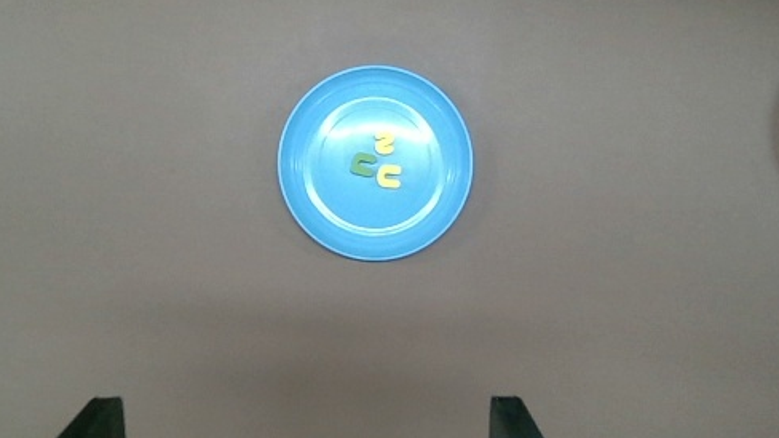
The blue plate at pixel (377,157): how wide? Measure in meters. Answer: 0.194 m
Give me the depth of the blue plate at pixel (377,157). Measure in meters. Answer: 0.640 m
